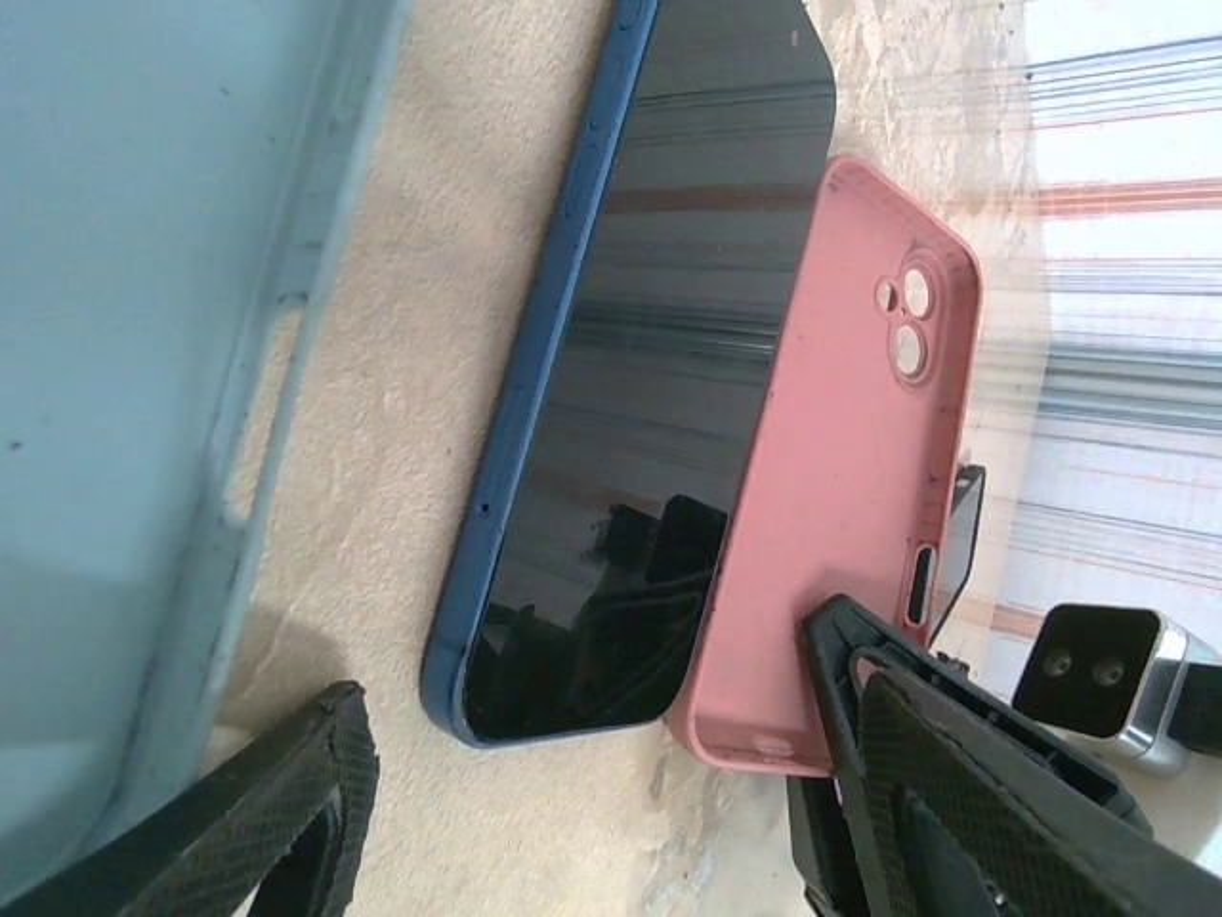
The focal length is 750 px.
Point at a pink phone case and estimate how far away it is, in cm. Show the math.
Position in the image: (841, 476)
Edges: (776, 772), (934, 219)
Apparent size = sqrt((934 - 776)^2 + (772 - 219)^2) = 575 px
Actual size: about 15.7 cm
Depth = focal length * actual size / apparent size = 750 * 15.7 / 575 = 20.5 cm
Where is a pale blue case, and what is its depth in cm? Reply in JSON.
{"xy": [132, 383], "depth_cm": 6.7}
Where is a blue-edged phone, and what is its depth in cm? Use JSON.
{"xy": [650, 383], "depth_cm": 13.0}
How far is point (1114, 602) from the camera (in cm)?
69.2
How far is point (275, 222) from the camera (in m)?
0.08
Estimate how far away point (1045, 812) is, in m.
0.06
